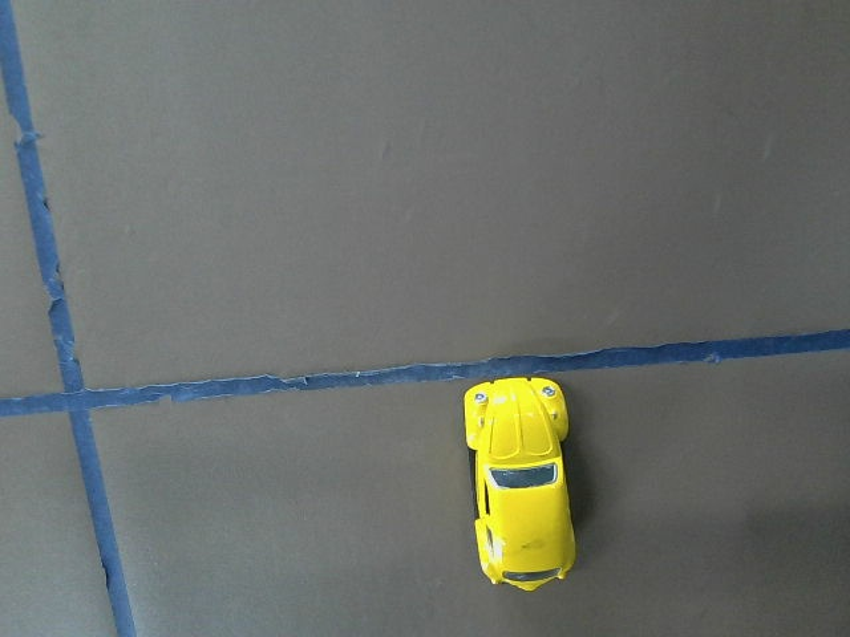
Depth of the car near 518,421 from the viewer (millimeters)? Format: JSON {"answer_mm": 278}
What is the real-world size of the car near 518,421 at its longest (millimeters)? Format: JSON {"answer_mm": 97}
With the gripper opened to 30 mm, will the car near 518,421 fit between the fingers? Format: JSON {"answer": false}
